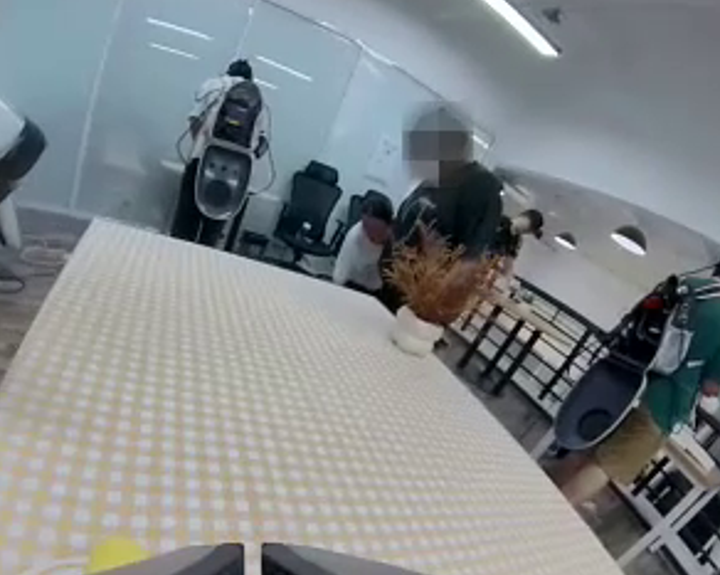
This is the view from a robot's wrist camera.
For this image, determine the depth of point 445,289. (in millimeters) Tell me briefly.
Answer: Looking through the camera, point 445,289 is about 757 millimeters away.
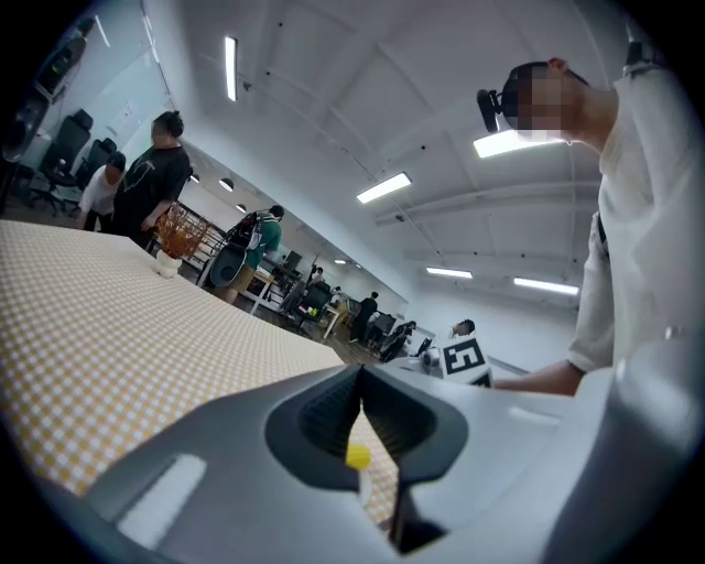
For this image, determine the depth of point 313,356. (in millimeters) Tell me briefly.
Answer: Looking through the camera, point 313,356 is about 668 millimeters away.
